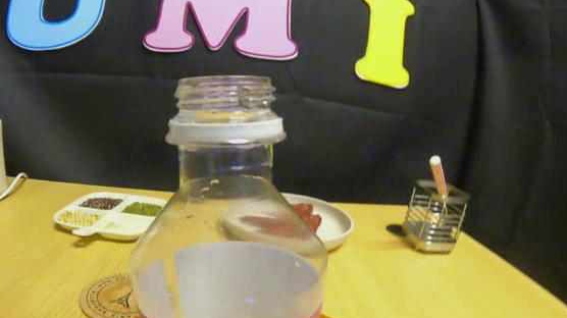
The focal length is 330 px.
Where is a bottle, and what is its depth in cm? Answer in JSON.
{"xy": [230, 257], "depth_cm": 8.4}
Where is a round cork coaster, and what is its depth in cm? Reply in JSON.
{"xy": [108, 303], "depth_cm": 24.8}
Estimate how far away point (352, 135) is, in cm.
77.4
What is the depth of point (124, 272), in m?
0.30
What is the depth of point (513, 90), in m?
0.68
